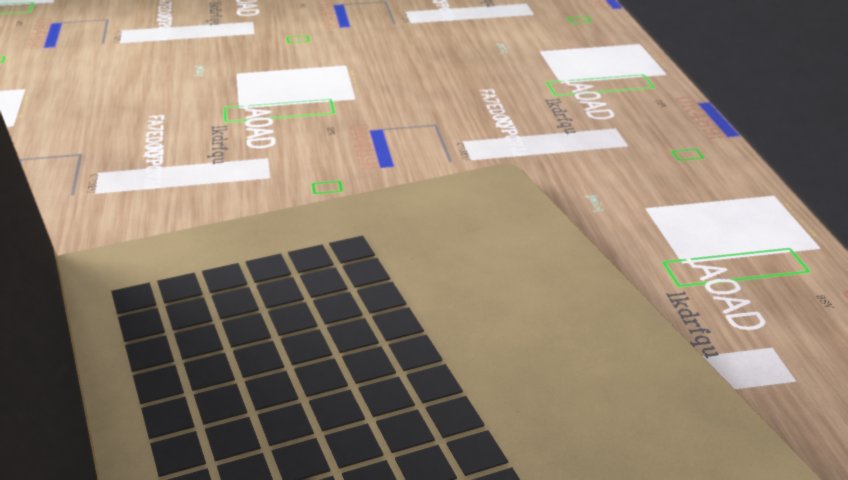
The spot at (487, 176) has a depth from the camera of 20.0 in.
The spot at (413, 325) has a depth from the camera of 16.1 in.
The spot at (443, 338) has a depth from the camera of 15.9 in.
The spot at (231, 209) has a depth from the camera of 19.9 in.
